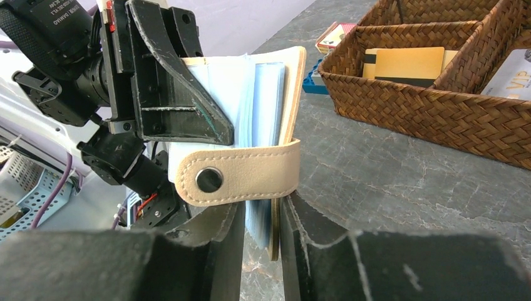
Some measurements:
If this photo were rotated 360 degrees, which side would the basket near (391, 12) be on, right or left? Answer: Right
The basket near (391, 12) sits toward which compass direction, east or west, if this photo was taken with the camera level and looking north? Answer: East
